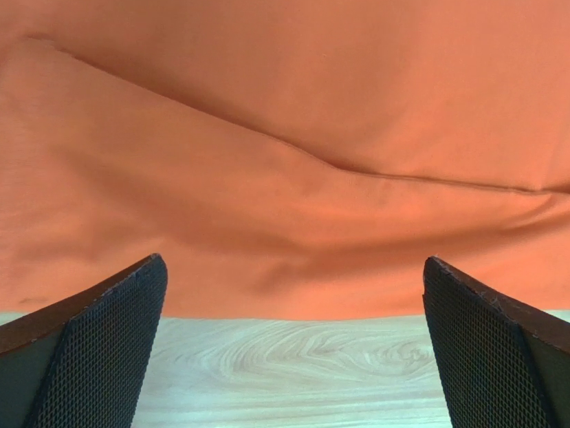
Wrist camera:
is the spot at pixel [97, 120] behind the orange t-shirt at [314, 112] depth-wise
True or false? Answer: False
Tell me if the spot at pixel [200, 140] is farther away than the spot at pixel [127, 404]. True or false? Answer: True
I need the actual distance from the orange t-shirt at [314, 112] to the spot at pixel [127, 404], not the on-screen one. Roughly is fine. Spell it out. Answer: Fifteen centimetres
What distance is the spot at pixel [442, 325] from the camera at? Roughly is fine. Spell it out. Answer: Thirteen centimetres
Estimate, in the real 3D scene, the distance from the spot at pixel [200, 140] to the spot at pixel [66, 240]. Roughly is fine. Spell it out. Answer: Eight centimetres
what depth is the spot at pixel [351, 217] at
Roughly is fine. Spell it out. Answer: Twenty-five centimetres
